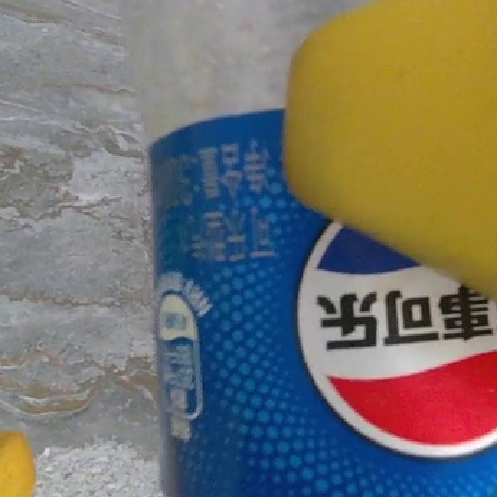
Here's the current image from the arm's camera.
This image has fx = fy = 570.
Tell me the gap between the fingertips and the blue label at pixel x=395, y=378. Report lengths in cm. Return JSON.
Answer:
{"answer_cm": 4.9}
